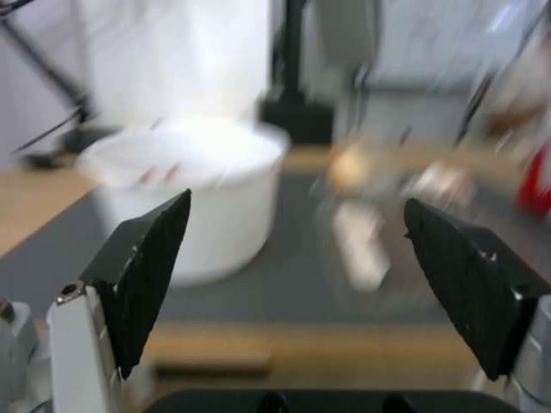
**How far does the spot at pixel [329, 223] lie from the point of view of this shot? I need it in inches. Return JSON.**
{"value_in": 16}

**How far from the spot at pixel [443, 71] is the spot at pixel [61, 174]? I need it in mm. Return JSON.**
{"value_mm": 3569}

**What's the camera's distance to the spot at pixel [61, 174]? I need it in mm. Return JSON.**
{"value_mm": 541}

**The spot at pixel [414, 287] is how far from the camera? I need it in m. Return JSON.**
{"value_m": 0.30}

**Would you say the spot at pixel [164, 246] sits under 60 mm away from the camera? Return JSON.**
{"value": false}

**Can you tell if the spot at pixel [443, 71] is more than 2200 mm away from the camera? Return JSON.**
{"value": true}

